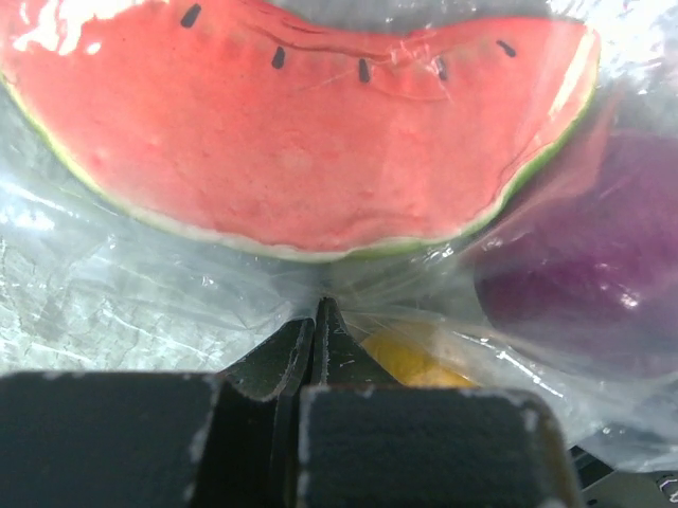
[request] Which is nearer in depth, the spot at pixel (443, 33) or the spot at pixel (580, 193)? Reply in plain English.
[reply] The spot at pixel (443, 33), by the look of it.
[request] I'm trying to figure out if the watermelon slice at (307, 148) or the spot at pixel (251, 368) is closer to the camera. Which? Reply in plain English.
[reply] The nearer one is the spot at pixel (251, 368).
[request] What's the 3D distance the spot at pixel (251, 368) to the watermelon slice at (307, 148)? Reply in plain English.
[reply] About 2.3in apart.
[request] How far away from the viewer does the spot at pixel (334, 348) sit? Reply in plain English.
[reply] About 3.8in.
[request] How far does the spot at pixel (165, 164) lie from the point of view of this shot? Reply in plain English.
[reply] It's about 4.0in away.
